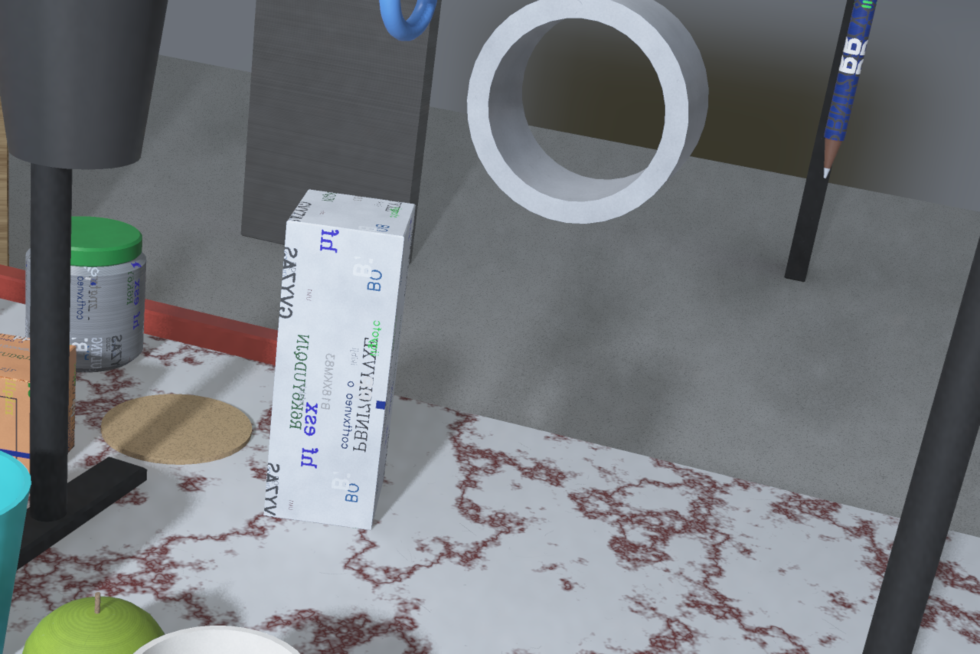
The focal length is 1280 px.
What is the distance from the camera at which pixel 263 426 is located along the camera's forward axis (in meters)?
0.93

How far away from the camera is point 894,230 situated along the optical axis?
14.256ft

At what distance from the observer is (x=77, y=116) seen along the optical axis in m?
0.60

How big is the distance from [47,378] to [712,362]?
236.9cm

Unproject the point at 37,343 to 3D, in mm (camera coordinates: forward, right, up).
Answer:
(712, -252, -9)

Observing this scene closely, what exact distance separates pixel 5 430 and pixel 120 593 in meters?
0.15

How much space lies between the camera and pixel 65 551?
74.7 cm

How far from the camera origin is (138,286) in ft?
3.21

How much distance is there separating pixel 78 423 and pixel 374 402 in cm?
24.8

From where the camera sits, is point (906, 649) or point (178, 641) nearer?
point (178, 641)

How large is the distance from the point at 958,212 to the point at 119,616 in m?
4.59

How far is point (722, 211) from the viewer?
14.035 feet

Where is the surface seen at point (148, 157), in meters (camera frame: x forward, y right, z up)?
(3.965, -1.059, 0.526)

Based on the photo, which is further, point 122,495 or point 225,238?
point 225,238

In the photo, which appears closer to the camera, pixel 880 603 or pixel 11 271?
pixel 880 603

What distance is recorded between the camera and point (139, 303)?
0.99 meters

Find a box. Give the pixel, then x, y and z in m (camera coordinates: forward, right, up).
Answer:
(337, 357), at (0.773, -0.092, -0.018)

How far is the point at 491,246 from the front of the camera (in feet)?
11.73
